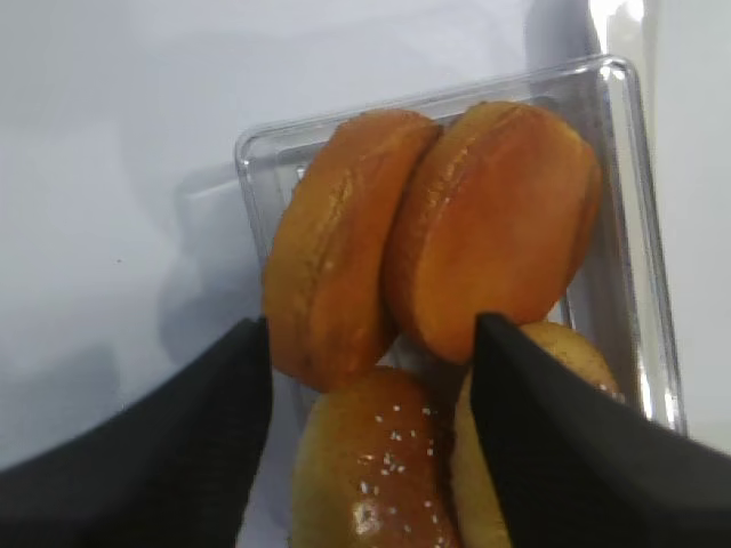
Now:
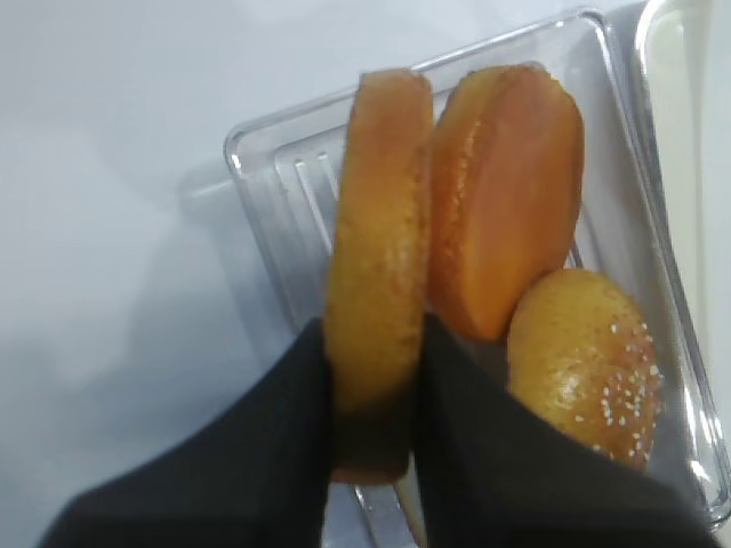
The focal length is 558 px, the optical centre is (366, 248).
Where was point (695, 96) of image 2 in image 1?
[648, 54]
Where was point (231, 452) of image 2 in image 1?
on the gripper
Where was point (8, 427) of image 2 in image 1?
out of view
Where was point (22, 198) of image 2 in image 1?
out of view
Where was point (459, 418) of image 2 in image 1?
on the gripper
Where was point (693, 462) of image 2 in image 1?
hidden
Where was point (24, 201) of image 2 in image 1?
out of view
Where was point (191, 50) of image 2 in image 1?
out of view
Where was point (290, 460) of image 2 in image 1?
on the gripper
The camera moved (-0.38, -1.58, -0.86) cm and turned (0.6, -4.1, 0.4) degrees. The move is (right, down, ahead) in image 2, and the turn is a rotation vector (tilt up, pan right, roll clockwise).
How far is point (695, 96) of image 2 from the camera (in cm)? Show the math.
In image 1: (648, 54)
Lens distortion: small
With the camera's turn undone = (648, 54) rotated by (-0.6, 4.1, -0.4) degrees = (698, 51)
Parallax in y = 51 − 96 = -45 px
Pixels from centre = 51 − 248 = -197 px
Depth = (focal length × move down − pixels from centre × move ahead) ÷ parallax = (558 × (-1.58) − (-197) × (-0.86)) ÷ (-45) = (-881.64 − 169.42) ÷ (-45) = -1051.06 ÷ (-45) = 23.4 cm
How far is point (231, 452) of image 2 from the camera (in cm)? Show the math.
In image 1: it moves with the camera, so can't triangulate
Estimated depth ≈ 6.7 cm
